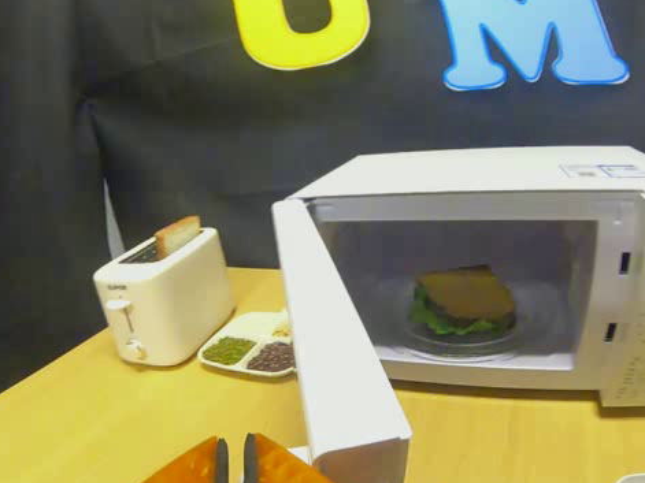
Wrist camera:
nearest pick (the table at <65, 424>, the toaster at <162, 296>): The table
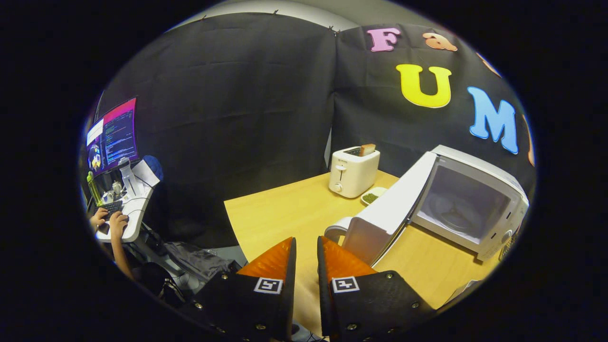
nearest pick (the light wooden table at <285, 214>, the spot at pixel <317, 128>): The light wooden table at <285, 214>
